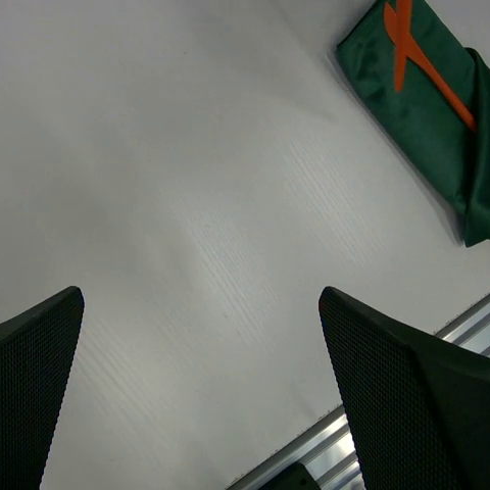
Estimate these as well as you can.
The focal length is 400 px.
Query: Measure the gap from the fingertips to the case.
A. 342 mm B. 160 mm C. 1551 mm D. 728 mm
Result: A
